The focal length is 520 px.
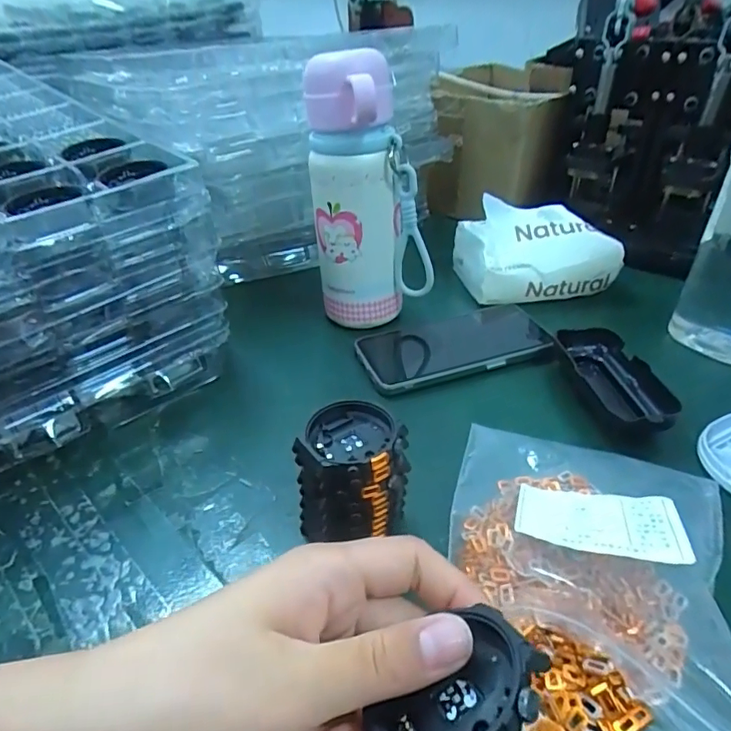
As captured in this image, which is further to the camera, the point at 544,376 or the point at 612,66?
the point at 612,66

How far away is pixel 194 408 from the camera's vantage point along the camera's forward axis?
404 millimetres

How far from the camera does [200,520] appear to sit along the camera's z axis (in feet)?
1.038

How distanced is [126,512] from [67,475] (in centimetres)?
6.0

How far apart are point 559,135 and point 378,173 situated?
346 millimetres

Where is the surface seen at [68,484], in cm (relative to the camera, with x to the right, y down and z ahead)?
(-19.3, 7.7, 34.1)

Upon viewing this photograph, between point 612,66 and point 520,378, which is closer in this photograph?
point 520,378

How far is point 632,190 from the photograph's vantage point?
2.049 feet

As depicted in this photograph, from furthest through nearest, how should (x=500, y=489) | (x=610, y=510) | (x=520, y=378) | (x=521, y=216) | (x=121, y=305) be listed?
1. (x=521, y=216)
2. (x=520, y=378)
3. (x=121, y=305)
4. (x=500, y=489)
5. (x=610, y=510)

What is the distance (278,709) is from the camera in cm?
14.5

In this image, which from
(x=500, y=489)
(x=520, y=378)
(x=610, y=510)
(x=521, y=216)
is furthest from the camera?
(x=521, y=216)

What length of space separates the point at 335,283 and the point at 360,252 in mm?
37

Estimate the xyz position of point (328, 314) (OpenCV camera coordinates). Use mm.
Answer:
(-34, -48, 489)

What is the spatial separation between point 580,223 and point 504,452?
0.951 feet

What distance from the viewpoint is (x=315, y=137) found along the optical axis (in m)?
0.411

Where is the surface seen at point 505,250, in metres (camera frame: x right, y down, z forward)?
(0.133, -0.109, 0.496)

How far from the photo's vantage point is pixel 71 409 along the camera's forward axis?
0.361 meters

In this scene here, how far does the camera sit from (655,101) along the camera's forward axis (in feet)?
1.810

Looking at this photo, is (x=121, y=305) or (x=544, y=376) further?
(x=544, y=376)

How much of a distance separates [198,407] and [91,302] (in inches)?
4.32

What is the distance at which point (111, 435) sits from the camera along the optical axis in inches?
14.72

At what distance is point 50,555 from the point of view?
295mm

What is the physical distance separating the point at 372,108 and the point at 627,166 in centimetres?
38.9
